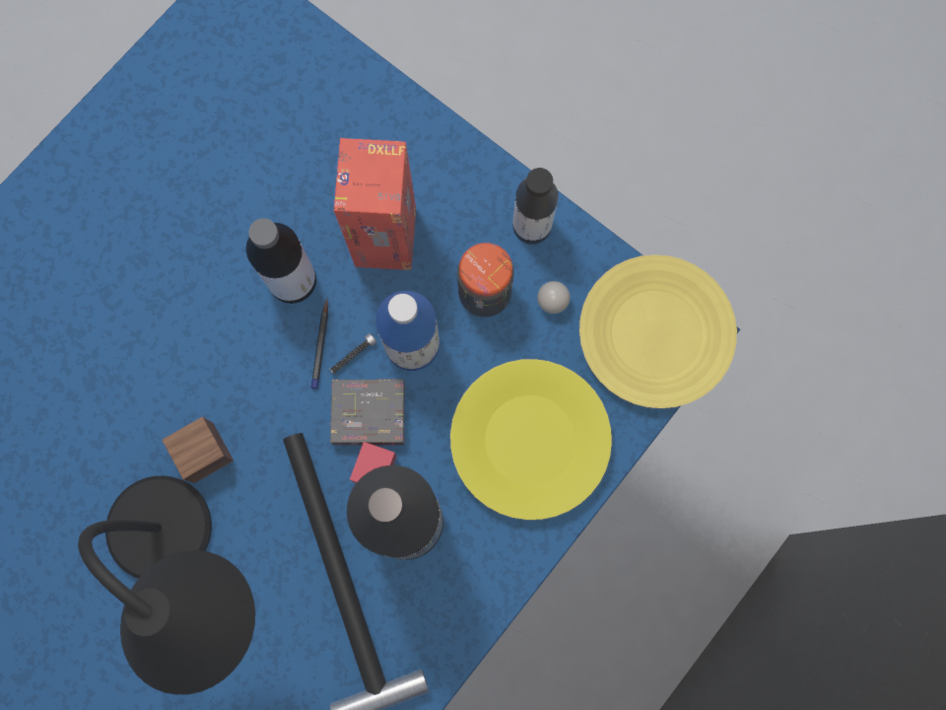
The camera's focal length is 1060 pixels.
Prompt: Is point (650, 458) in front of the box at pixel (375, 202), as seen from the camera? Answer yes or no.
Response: No.

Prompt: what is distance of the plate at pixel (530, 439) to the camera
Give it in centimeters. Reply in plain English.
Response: Along the camera's viewing axis, the plate at pixel (530, 439) is 127 centimeters out.

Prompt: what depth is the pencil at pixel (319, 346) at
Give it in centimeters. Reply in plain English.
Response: The range from the camera to the pencil at pixel (319, 346) is 129 centimeters.

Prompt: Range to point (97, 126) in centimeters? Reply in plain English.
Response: Looking through the camera, point (97, 126) is about 136 centimeters away.

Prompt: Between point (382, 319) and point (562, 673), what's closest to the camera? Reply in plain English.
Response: Between point (562, 673) and point (382, 319), the nearer to the camera turns out to be point (382, 319).

